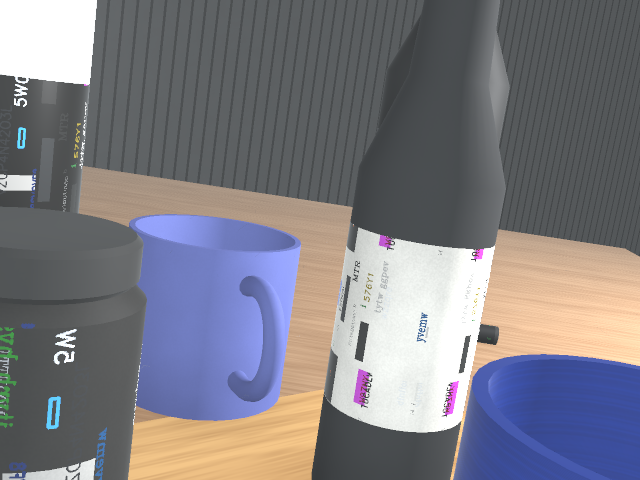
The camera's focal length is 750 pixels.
> Distance of the mug near <213, 315> from the lens? Tell me briefly.
Roughly 35.9 centimetres.
> Distance of point <191, 121> from the lens? Tell me briefly.
Roughly 289.2 centimetres.
> Distance of point <536, 249> from the lens? Tell me briefly.
Roughly 106.5 centimetres.
> Distance of point <551, 341> from the lens? Tell me briefly.
Roughly 60.5 centimetres.
> Distance of point <191, 353> from the lens? Tell me briefly.
Roughly 36.2 centimetres.
> Distance of point <326, 299> from the lens? Tell me briefly.
Roughly 63.2 centimetres.
> From this vantage point, how far off is point <75, 357>? Tell me briefly.
I'd say 20.4 centimetres.
